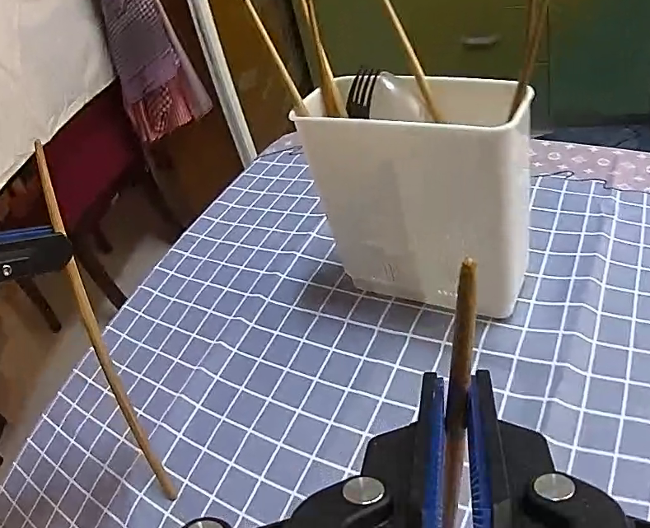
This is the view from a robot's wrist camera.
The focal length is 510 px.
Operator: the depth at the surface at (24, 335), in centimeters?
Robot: 178.2 centimeters
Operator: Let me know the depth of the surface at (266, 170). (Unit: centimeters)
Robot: 59.6 centimeters
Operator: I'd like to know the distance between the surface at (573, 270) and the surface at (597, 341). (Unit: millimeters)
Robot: 70 millimeters
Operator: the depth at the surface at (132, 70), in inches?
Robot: 48.7 inches
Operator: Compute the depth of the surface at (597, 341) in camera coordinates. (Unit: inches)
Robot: 12.0 inches
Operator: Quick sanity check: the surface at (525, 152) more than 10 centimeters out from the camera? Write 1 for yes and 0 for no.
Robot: 1
